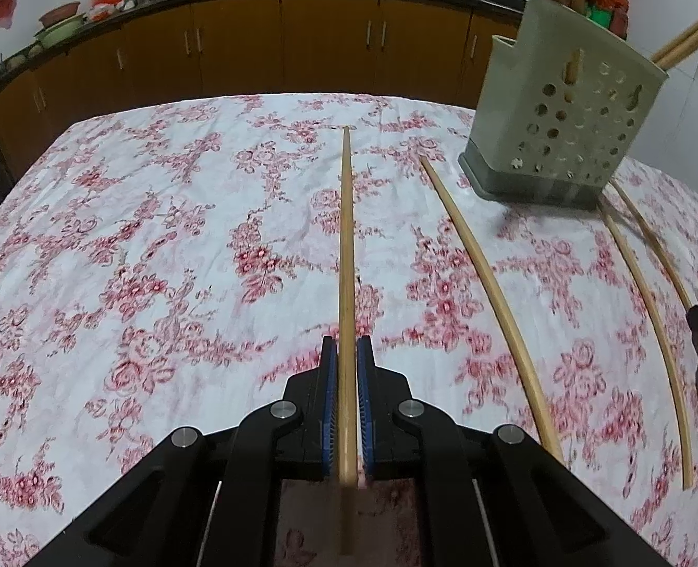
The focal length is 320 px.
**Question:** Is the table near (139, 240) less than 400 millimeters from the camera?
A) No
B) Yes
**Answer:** B

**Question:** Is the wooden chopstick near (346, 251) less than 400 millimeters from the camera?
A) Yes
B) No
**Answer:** A

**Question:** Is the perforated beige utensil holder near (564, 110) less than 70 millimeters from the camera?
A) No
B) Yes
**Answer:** A

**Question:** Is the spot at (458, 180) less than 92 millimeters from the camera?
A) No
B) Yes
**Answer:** A

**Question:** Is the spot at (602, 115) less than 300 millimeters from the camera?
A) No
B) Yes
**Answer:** B

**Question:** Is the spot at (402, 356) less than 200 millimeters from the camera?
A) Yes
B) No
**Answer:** A

